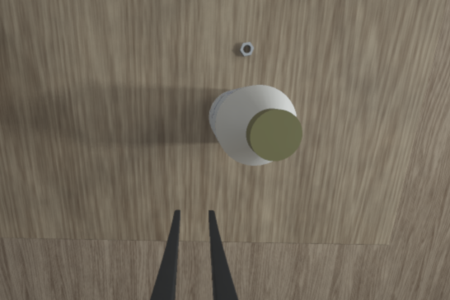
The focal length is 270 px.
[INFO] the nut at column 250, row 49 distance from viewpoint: 0.289 m
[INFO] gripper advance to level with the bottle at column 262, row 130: 0.027 m
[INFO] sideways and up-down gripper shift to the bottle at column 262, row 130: right 0.039 m, then up 0.038 m
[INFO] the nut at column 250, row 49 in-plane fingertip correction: right 0.060 m, then up 0.063 m
